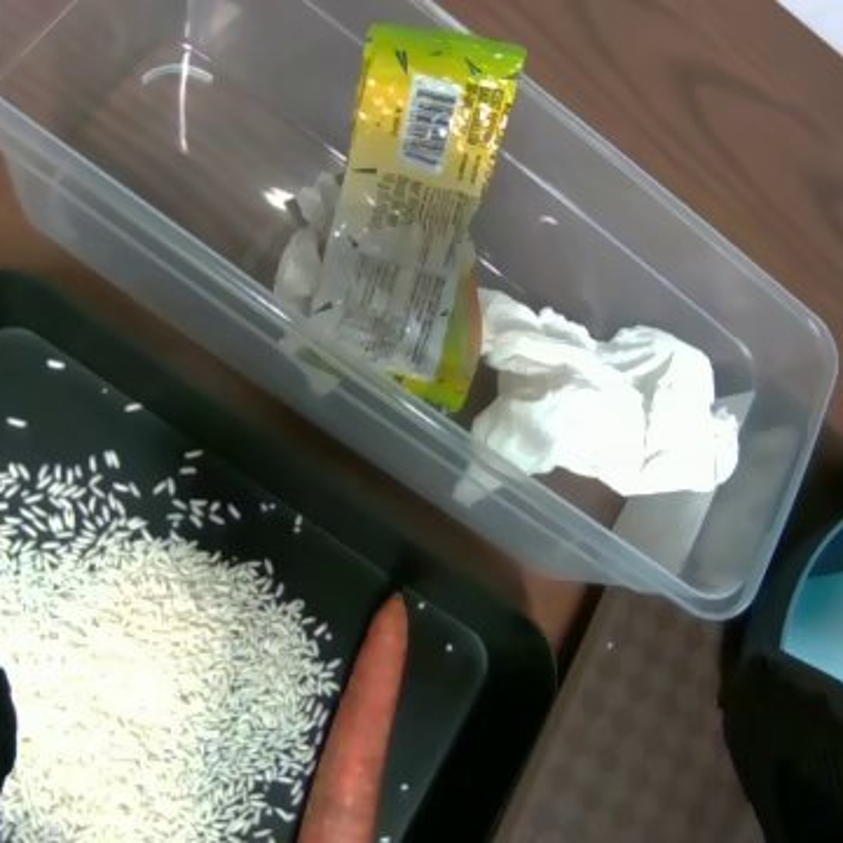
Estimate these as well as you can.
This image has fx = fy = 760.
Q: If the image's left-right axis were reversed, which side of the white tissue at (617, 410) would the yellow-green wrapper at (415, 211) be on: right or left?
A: right
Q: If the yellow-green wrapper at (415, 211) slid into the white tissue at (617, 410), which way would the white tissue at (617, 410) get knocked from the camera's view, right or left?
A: right
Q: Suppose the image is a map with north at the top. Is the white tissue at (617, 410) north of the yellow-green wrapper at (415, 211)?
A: no
